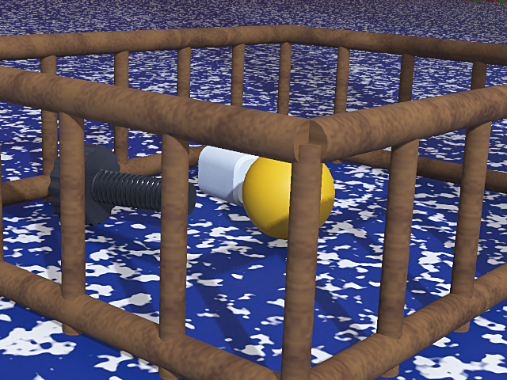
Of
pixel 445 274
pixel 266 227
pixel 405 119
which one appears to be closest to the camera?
pixel 405 119

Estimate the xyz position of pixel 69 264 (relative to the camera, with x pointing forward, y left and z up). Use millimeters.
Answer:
(284, 60, -24)

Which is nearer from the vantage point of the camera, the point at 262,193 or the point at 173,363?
the point at 173,363

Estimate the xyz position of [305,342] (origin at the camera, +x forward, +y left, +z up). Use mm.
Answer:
(227, -14, -40)

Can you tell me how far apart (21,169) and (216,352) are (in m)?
0.301

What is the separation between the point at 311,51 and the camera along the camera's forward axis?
1.324 meters

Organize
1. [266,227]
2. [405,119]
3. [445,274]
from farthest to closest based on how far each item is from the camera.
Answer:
1. [266,227]
2. [445,274]
3. [405,119]

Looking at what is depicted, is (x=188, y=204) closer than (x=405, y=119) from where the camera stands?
No

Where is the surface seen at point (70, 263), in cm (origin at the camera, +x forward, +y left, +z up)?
(28.4, 6.0, -2.4)

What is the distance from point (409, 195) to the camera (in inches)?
10.05

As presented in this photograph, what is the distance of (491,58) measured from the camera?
483 mm

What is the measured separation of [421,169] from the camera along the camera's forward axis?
52.2 centimetres

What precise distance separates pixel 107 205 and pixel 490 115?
20.1cm

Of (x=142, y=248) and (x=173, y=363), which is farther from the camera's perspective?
(x=142, y=248)

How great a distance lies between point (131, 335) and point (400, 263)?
85 millimetres

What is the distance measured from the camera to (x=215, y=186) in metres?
0.459

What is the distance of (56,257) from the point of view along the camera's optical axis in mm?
365

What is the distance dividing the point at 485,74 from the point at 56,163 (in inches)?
9.71

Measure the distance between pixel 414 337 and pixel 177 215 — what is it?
0.086 metres

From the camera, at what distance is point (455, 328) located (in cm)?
29.6

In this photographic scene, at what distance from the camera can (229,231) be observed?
0.411 meters

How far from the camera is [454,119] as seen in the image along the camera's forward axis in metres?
0.264

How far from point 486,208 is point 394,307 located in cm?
22.4
